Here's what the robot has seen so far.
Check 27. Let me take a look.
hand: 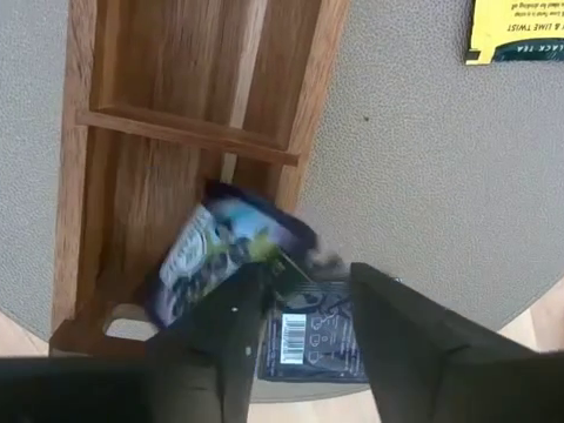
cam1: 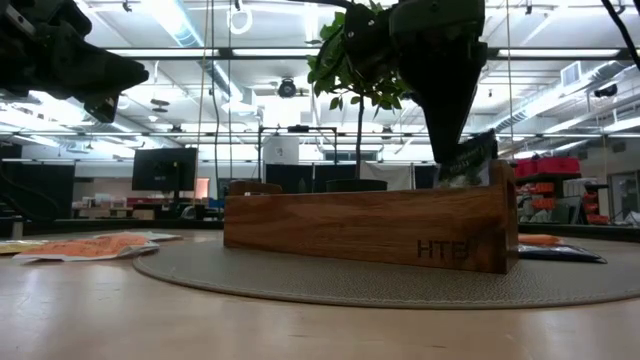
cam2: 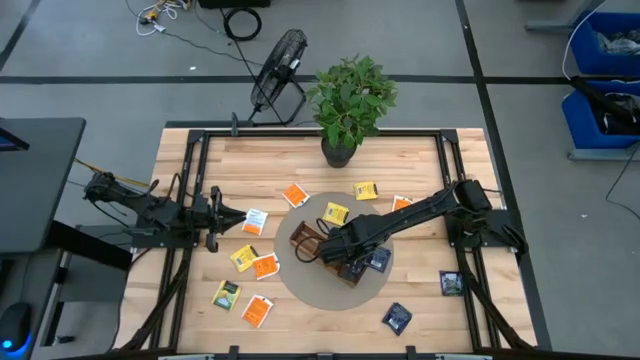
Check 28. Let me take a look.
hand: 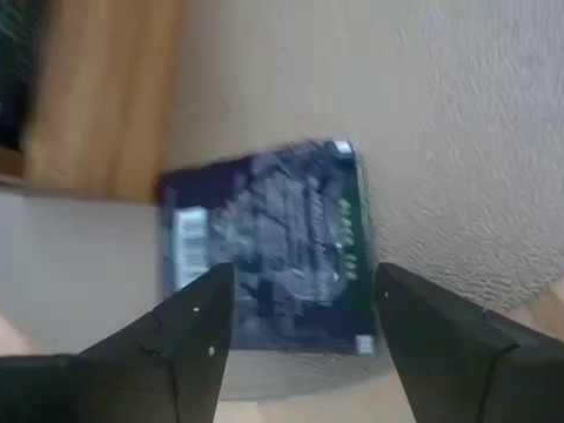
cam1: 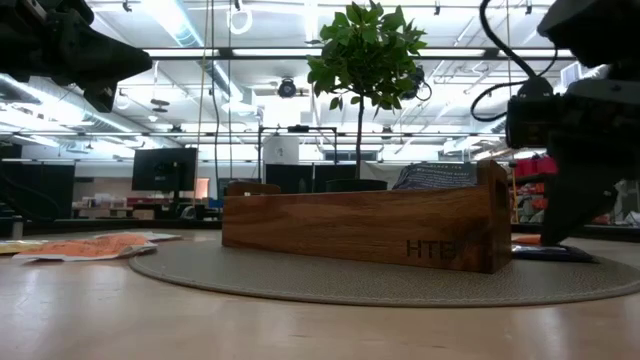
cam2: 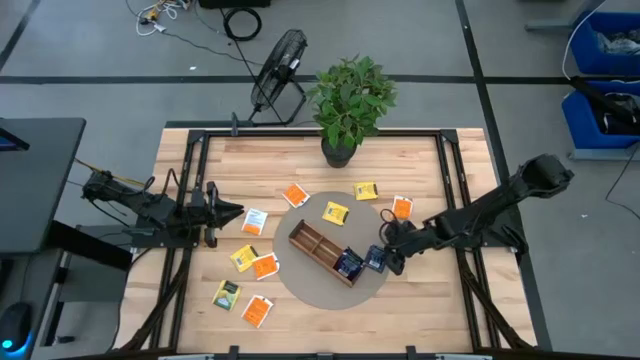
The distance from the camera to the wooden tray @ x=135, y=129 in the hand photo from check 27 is 4.6 inches.
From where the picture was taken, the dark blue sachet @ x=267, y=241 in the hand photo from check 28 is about 4.7 inches away.
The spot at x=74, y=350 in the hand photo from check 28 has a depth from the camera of 5.9 inches.
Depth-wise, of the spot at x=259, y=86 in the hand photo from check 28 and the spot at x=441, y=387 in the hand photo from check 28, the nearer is the spot at x=441, y=387 in the hand photo from check 28.
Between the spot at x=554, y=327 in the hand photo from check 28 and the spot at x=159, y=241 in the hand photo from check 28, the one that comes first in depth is the spot at x=554, y=327 in the hand photo from check 28.
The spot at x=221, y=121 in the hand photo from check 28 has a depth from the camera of 5.5 inches.
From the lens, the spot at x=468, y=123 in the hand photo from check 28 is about 4.4 inches away.
